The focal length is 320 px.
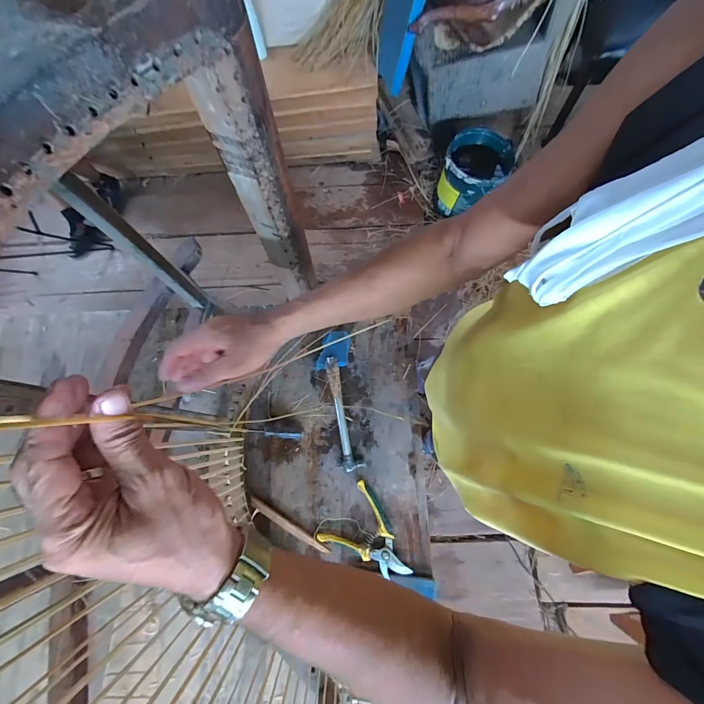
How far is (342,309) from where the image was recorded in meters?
0.388

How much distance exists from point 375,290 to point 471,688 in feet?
1.170

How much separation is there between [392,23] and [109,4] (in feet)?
4.927

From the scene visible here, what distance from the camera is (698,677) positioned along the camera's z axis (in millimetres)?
158

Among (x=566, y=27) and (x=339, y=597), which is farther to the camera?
(x=566, y=27)

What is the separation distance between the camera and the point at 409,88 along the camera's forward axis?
1591 millimetres

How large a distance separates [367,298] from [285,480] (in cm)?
47.2

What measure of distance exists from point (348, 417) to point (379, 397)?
0.256 ft

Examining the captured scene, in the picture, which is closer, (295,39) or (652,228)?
(652,228)

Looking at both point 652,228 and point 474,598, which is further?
point 474,598

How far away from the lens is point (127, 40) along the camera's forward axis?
0.194 metres

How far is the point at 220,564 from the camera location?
0.196m

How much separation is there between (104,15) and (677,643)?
1.513 ft

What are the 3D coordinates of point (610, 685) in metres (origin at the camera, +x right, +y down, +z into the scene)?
(0.146, 0.188, 0.183)

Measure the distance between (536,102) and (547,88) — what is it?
63 millimetres

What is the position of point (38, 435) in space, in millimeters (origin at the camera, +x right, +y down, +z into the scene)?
(-167, 44, 172)

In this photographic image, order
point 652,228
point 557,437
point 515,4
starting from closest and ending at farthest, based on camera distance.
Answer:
point 652,228, point 557,437, point 515,4

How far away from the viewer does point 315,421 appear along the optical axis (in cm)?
69.9

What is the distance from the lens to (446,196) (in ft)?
4.870

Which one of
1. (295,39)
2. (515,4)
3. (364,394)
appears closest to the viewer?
(364,394)

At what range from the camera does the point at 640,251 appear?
178 mm

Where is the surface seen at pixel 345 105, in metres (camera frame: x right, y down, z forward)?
(-0.027, -1.099, 1.448)

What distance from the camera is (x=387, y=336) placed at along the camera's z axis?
74.1 centimetres
